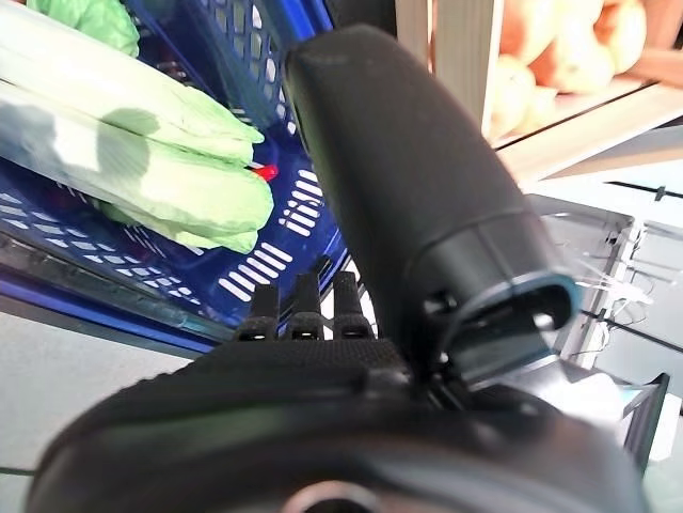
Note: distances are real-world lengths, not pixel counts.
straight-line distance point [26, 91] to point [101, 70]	6.6 cm.
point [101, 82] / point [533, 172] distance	43.4 cm.
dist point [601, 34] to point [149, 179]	57.5 cm.
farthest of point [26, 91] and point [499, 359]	Point [26, 91].
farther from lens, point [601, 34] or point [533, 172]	Point [601, 34].
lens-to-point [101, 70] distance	31.1 cm.
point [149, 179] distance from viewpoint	34.2 cm.
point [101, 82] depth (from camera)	31.2 cm.
